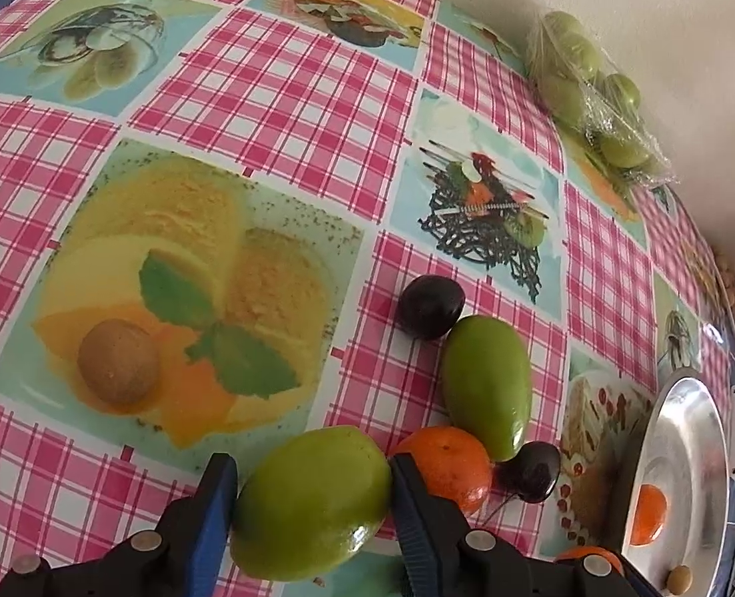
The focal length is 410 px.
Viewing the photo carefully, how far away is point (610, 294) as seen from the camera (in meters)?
0.25

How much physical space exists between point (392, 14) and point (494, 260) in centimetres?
21.9

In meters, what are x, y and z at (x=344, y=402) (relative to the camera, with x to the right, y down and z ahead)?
(-0.008, 0.038, 0.146)

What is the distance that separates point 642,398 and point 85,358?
315 millimetres

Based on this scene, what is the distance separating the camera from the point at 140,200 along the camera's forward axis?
13.8 centimetres

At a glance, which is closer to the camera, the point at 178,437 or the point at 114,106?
the point at 178,437

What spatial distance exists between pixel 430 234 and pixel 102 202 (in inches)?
5.65

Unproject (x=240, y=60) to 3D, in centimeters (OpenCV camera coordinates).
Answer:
(-6.1, -13.0, 18.5)

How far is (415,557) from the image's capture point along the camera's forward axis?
0.269 ft

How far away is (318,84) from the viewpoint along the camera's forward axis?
7.80 inches

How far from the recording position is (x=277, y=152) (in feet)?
0.56

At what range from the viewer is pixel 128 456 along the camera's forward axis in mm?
107

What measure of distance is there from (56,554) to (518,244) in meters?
0.25

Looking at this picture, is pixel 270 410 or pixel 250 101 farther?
pixel 250 101

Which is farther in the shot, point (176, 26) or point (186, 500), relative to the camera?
point (176, 26)

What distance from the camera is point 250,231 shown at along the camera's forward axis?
0.15 m

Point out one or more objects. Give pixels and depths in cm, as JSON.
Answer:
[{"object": "green mango", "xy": [310, 521], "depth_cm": 9.1}, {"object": "cherry", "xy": [530, 470], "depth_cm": 15.2}]

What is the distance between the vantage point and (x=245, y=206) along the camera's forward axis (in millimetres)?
155
